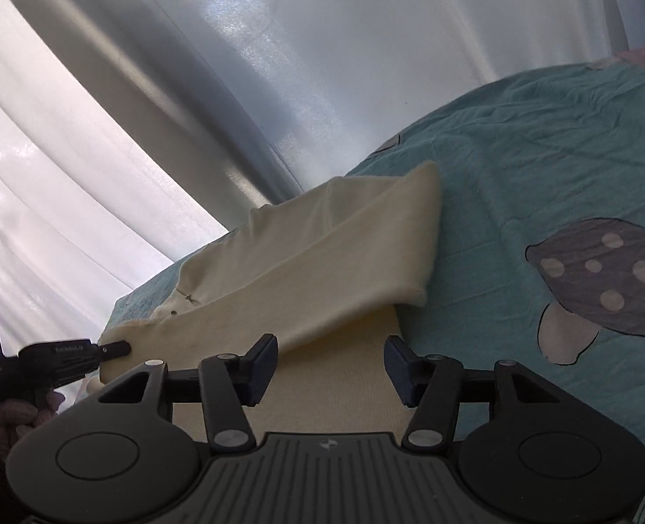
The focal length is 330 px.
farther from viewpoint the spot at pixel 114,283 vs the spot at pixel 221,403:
The spot at pixel 114,283
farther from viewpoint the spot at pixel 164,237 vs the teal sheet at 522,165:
The spot at pixel 164,237
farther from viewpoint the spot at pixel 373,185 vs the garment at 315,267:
The spot at pixel 373,185
